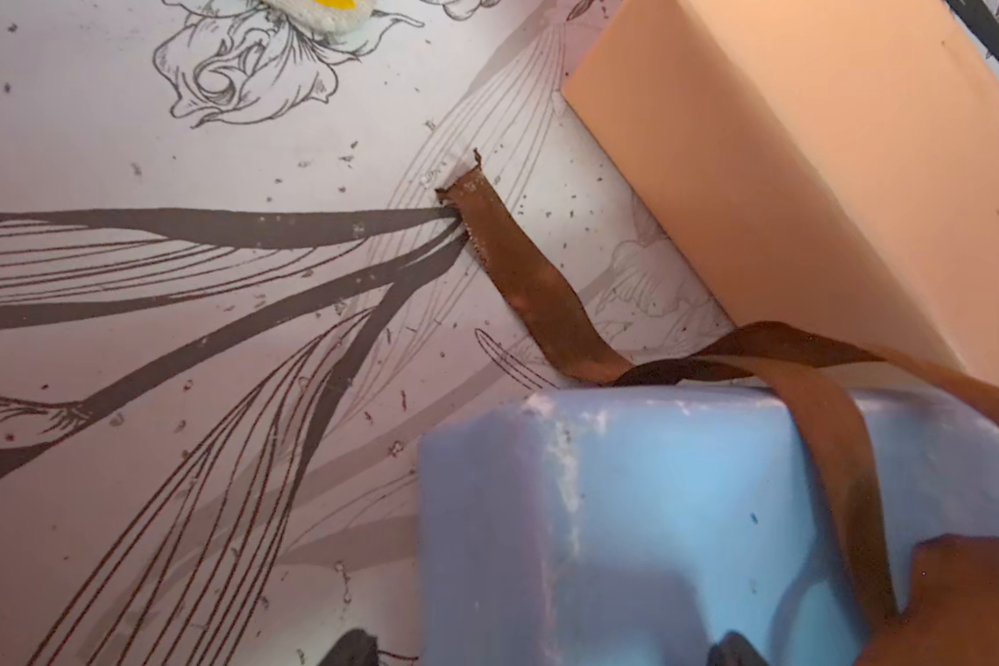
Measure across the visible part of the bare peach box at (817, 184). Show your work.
Real span ≈ 13.6 cm
Opposite edges: (699, 274), (984, 59)
Span in pixels = √((984 − 699)² + (274 − 59)²) = 357 px
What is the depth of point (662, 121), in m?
0.19
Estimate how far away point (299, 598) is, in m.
0.14
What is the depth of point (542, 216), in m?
0.20
